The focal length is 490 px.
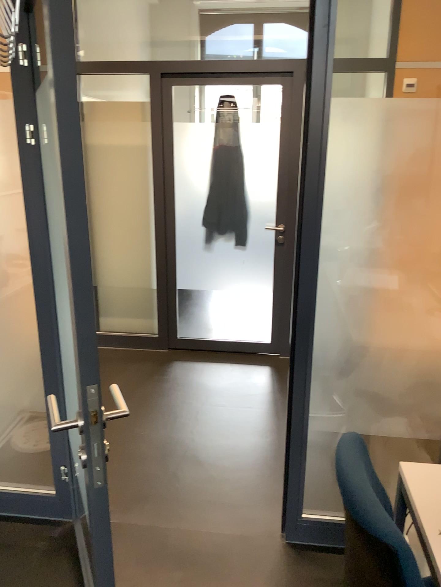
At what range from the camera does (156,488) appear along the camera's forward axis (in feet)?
7.63

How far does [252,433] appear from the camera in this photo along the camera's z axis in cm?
281

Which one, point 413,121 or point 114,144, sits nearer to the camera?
point 413,121

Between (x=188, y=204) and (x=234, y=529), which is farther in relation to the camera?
(x=188, y=204)

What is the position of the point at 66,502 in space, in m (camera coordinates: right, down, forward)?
(-0.67, 0.94, 2.13)

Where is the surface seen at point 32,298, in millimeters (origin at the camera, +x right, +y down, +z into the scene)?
(-740, 44, 1930)

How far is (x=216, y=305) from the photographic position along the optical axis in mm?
3816

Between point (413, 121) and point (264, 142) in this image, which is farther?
point (264, 142)

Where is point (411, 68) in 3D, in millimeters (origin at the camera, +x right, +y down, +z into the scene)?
(1247, -1423, 3182)

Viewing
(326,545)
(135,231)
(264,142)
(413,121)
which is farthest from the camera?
(135,231)

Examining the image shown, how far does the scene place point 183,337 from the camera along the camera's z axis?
12.8 feet

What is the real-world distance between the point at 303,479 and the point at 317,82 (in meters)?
1.71

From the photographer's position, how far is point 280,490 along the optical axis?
2287 millimetres

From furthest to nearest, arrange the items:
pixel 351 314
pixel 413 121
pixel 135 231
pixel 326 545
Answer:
pixel 135 231, pixel 326 545, pixel 351 314, pixel 413 121

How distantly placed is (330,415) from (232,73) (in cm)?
239

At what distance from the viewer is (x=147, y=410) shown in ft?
9.93

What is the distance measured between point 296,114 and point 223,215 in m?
0.87

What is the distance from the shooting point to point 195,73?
332cm

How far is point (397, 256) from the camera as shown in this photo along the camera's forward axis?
5.62 feet

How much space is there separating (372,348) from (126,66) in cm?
258

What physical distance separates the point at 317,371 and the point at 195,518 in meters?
0.89

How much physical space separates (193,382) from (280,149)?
68.9 inches

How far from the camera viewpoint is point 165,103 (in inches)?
135
